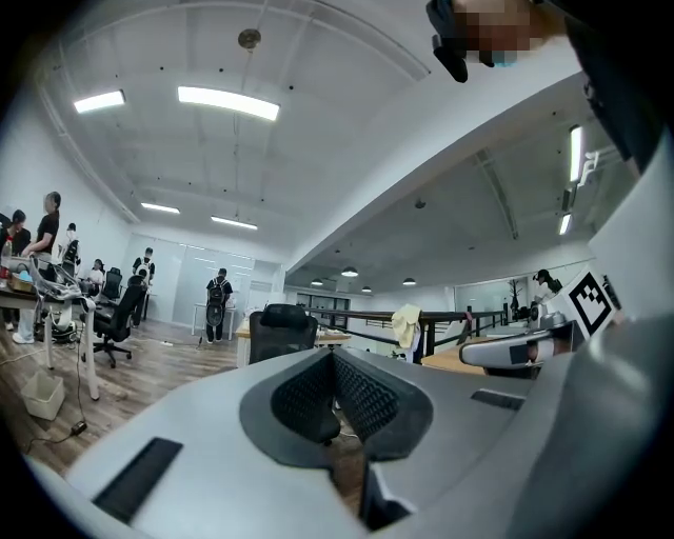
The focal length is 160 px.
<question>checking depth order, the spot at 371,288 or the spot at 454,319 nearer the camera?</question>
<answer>spot at 454,319</answer>
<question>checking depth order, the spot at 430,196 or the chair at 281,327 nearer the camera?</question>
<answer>chair at 281,327</answer>
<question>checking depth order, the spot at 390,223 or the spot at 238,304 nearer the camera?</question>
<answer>spot at 390,223</answer>
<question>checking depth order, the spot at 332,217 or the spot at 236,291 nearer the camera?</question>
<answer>spot at 332,217</answer>
